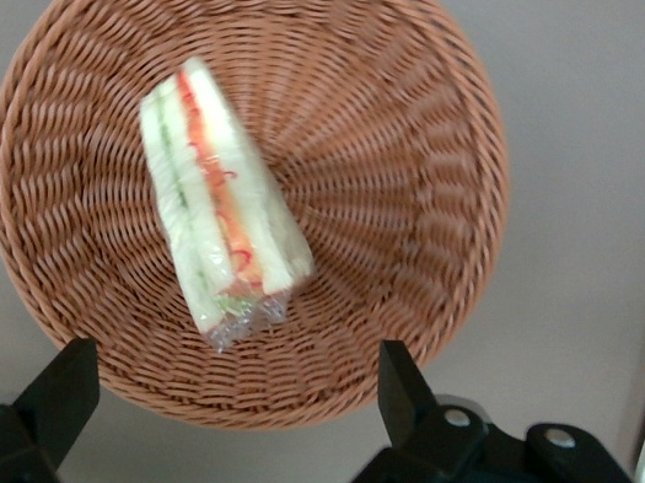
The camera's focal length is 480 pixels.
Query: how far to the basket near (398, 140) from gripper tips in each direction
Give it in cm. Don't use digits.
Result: nine centimetres right, six centimetres up and fifteen centimetres forward
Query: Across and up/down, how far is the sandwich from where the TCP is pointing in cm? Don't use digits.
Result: one centimetre left and four centimetres up
